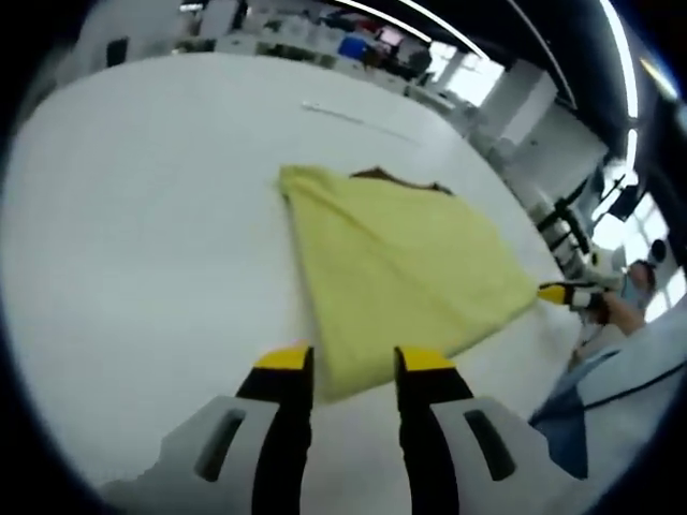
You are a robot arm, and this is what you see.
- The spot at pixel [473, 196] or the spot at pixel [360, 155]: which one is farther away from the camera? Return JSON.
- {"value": "spot at pixel [473, 196]"}
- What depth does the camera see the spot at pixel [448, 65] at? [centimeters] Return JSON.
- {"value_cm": 415.7}
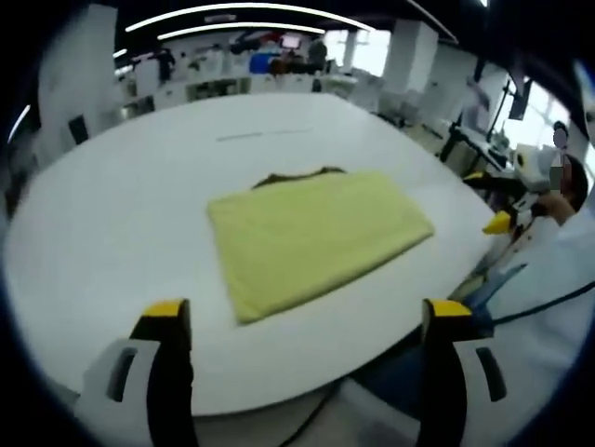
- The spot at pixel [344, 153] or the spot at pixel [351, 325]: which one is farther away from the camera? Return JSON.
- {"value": "spot at pixel [344, 153]"}
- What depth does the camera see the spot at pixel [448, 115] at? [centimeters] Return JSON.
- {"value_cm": 324.9}
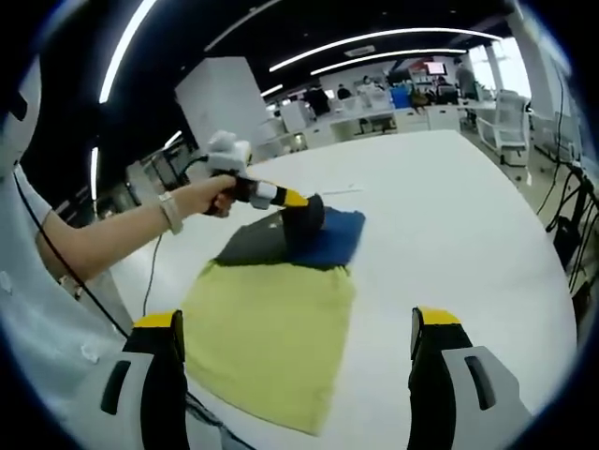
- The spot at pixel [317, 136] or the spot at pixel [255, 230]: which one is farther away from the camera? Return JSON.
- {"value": "spot at pixel [317, 136]"}
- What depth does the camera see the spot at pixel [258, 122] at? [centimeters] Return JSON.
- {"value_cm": 310.4}
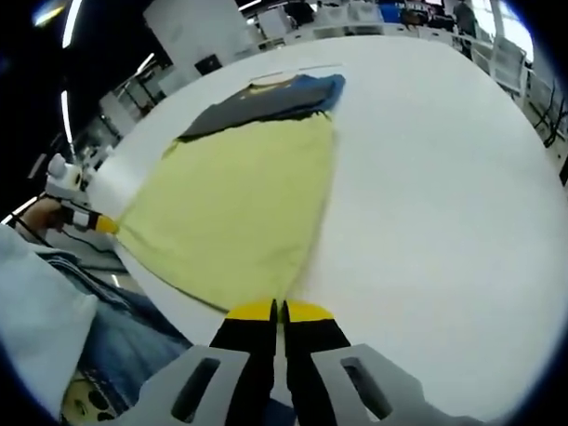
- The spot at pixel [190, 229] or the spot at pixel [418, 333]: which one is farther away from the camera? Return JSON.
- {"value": "spot at pixel [190, 229]"}
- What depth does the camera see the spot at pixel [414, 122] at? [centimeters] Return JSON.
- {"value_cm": 18.1}
